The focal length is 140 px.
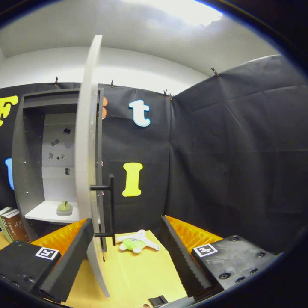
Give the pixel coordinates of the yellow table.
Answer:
(140, 274)

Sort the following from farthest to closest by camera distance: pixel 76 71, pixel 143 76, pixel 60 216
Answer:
pixel 143 76, pixel 76 71, pixel 60 216

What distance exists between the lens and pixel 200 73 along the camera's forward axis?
5.371ft

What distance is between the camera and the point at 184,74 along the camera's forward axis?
1490 millimetres

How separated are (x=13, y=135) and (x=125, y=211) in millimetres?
1007

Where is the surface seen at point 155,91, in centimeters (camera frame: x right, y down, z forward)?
(4.2, -71.6, 126.9)

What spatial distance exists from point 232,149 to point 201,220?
62.1cm

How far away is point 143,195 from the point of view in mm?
1126

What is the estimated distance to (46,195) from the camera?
625mm

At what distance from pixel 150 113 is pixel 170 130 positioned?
26.0cm

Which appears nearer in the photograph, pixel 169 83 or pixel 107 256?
pixel 107 256

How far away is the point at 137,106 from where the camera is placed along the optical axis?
3.762ft

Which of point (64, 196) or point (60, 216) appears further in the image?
point (64, 196)

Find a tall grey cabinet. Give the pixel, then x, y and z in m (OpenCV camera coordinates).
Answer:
(33, 171), at (-0.605, 0.098, 0.516)

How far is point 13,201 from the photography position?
0.557 m

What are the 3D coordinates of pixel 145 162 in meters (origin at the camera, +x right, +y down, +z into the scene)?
(-0.071, 0.078, 1.148)

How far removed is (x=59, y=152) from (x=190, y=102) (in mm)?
1079

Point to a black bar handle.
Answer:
(112, 209)

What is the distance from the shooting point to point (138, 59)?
1.239m

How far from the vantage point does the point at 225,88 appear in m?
0.772
